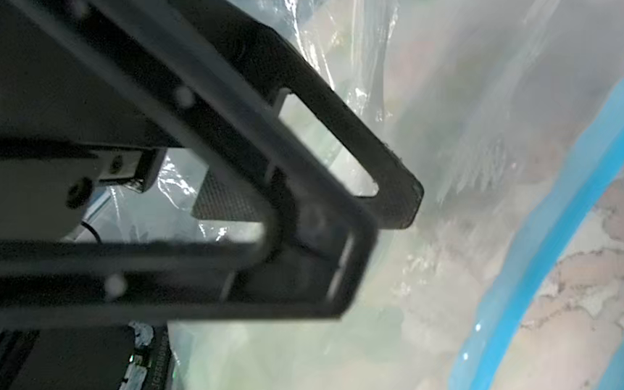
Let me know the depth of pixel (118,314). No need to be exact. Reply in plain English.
It's 80 mm away.

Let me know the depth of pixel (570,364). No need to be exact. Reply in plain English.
It's 130 mm away.

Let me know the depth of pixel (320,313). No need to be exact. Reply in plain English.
It's 74 mm away.

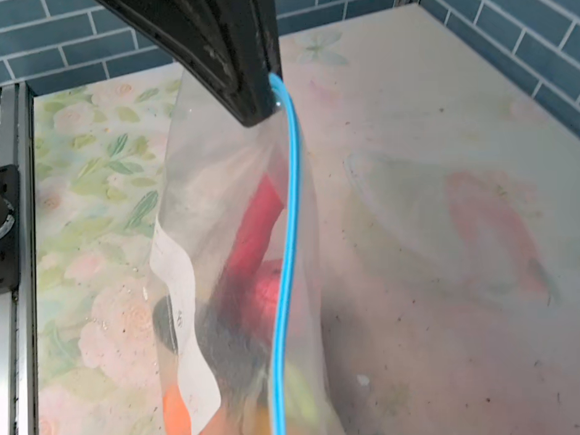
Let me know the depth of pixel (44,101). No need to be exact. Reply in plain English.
It's 634 mm away.

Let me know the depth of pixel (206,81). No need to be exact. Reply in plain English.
It's 135 mm away.

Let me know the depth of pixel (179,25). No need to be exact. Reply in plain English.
It's 129 mm away.

